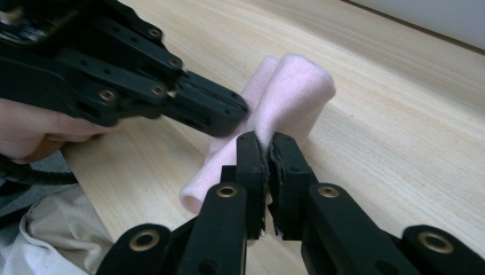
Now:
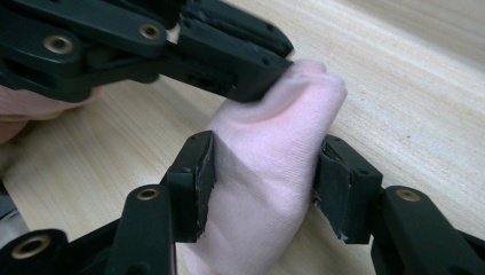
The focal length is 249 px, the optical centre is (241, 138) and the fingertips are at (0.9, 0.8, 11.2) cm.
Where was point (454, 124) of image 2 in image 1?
[381, 107]
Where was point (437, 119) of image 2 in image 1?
[370, 105]
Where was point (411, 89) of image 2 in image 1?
[355, 87]
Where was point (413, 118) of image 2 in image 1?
[356, 104]
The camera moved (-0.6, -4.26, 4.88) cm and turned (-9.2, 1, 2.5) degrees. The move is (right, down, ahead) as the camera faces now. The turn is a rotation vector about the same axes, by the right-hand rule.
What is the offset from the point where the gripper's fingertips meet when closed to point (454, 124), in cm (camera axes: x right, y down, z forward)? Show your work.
Match in image 1: (381, 107)
Lens distortion: small
Corrected for the turn = (381, 107) rotated by (9.2, -1, -2.5) degrees = (378, 59)
Disparity in x = 378 − 454 = -76 px
Pixels from centre = 378 − 241 = 137 px
Depth = (focal length × move right − pixels from centre × move ahead) / disparity = (249 × (-0.6) − 137 × 4.88) / (-76) = (-149.4 − 668.56) / (-76) = -817.96 / (-76) = 10.8 cm
Right of the camera ≈ 9.4 cm
Down from the camera ≈ -0.6 cm
From the fingertips = (right, down, depth) − fingertips = (9.4, -0.6, 10.8) − (0.9, 0.8, 11.2) = (8.5, -1.4, -0.4) cm
Would the fingertips close on that exact spot? no
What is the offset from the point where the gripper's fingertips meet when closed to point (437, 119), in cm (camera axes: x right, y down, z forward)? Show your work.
Match in image 1: (370, 105)
Lens distortion: small
Corrected for the turn = (370, 105) rotated by (9.2, -1, -2.5) degrees = (367, 58)
Disparity in x = 367 − 437 = -70 px
Pixels from centre = 367 − 241 = 126 px
Depth = (focal length × move right − pixels from centre × move ahead) / disparity = (249 × (-0.6) − 126 × 4.88) / (-70) = (-149.4 − 614.88) / (-70) = -764.28 / (-70) = 10.9 cm
Right of the camera = (x − centre x) × depth / focal length = (437 − 241) × 10.9 / 249 = 8.6 cm
Down from the camera = (y − centre y) × depth / focal length = (119 − 138) × 10.9 / 249 = -0.8 cm
From the fingertips = (right, down, depth) − fingertips = (8.6, -0.8, 10.9) − (0.9, 0.8, 11.2) = (7.7, -1.6, -0.3) cm
Would the fingertips close on that exact spot? no
